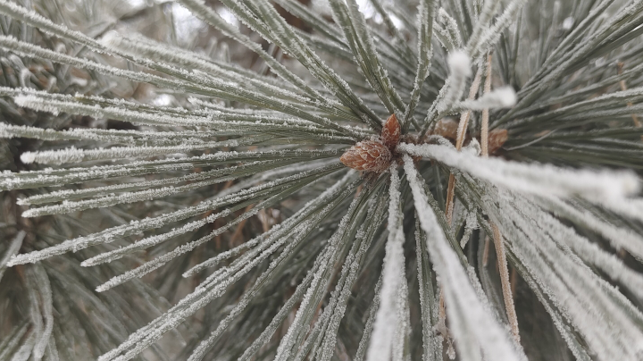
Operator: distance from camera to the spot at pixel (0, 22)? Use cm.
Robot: 21.0 centimetres.
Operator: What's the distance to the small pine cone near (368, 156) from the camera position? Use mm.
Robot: 166 millimetres.
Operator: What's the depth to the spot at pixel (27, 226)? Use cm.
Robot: 23.0 centimetres.
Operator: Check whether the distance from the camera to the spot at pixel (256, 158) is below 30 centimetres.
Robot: Yes.
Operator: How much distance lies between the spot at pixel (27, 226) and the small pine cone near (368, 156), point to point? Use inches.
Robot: 6.0 inches.
